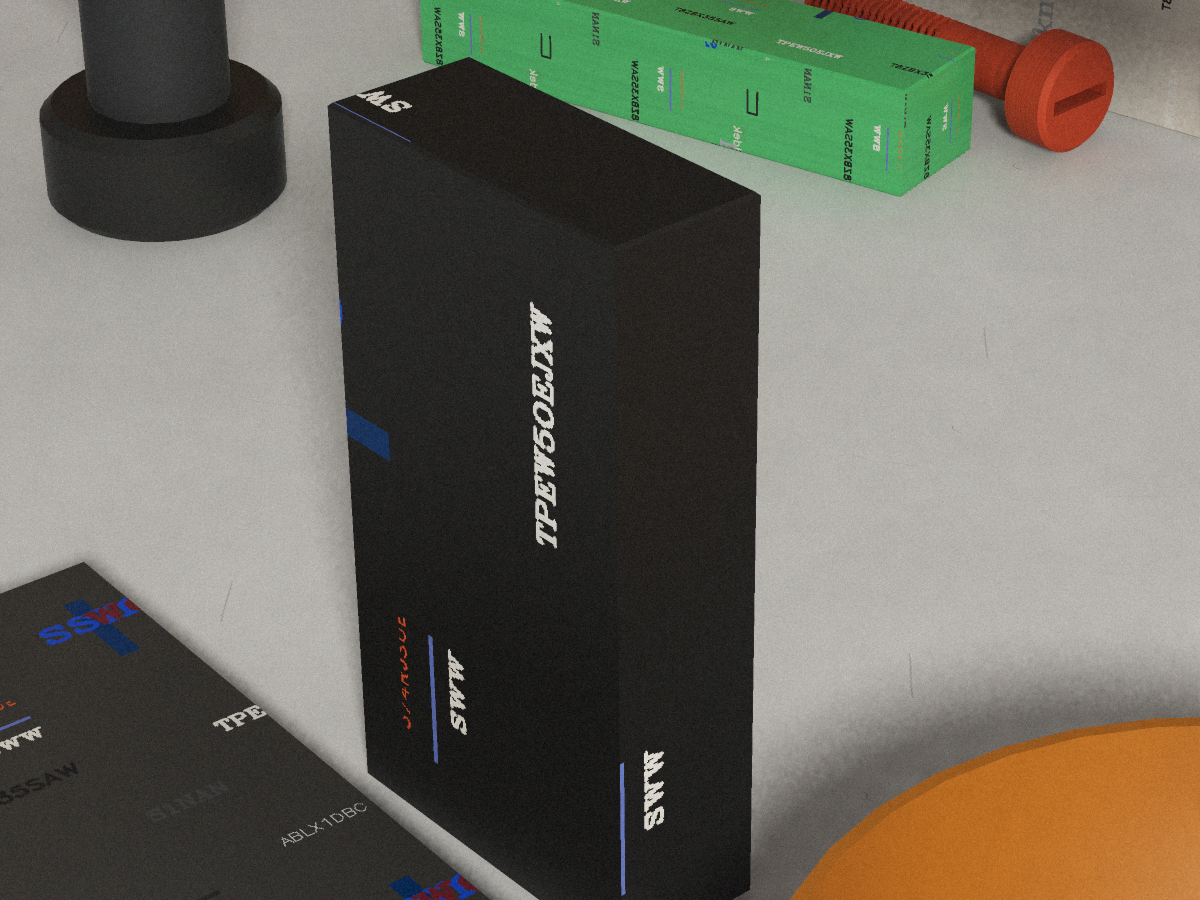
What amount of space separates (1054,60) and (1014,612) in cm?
27.7

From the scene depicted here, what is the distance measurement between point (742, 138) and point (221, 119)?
0.569 feet

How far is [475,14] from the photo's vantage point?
1.08 metres

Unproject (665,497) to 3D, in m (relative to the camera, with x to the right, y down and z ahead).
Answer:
(0.013, 0.009, 0.625)

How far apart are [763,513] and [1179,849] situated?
0.723 feet

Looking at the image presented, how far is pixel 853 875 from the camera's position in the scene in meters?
0.60

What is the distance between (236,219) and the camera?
0.98 m

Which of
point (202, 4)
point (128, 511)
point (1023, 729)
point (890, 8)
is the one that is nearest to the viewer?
point (1023, 729)

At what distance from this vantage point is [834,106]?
1003 millimetres

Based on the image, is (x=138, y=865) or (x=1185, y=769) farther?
(x=138, y=865)

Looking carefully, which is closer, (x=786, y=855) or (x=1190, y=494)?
(x=786, y=855)

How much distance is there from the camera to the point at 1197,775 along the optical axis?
636mm

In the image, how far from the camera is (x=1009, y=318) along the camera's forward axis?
3.052ft

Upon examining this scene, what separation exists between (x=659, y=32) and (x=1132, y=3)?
157 mm

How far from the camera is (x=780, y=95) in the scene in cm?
101.4

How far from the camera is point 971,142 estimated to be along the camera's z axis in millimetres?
1039

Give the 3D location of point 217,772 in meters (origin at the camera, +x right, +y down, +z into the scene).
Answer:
(-0.087, 0.073, 0.710)
